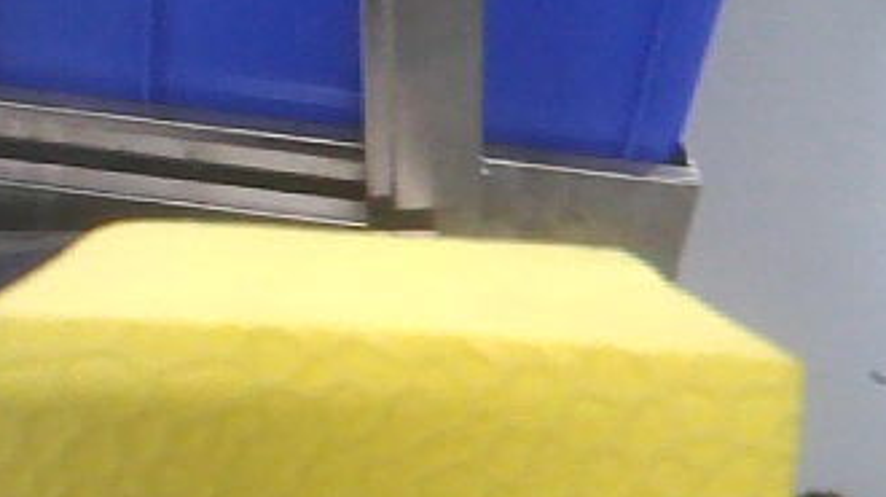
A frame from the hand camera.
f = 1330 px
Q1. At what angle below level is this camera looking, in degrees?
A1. Approximately 30°

